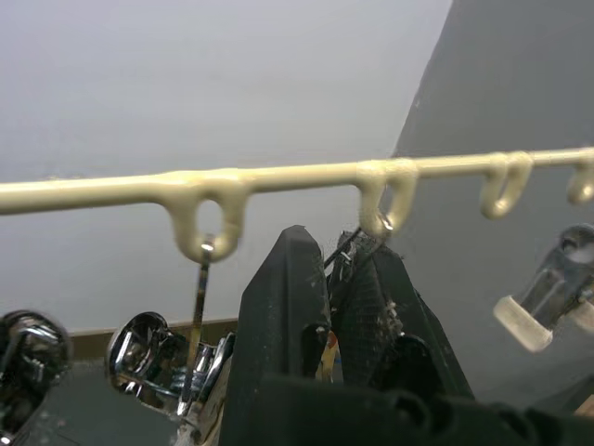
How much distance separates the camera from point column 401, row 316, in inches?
I'd estimate 2.6 inches.
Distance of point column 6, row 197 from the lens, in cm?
It's roughly 6.2 centimeters from the lens.
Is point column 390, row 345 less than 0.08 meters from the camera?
Yes.
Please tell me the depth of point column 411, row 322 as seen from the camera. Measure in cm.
I'd say 6.6 centimeters.
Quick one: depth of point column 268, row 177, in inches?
Looks like 3.0 inches.
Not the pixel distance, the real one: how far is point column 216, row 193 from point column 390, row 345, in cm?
It comes to 4.4 centimeters.
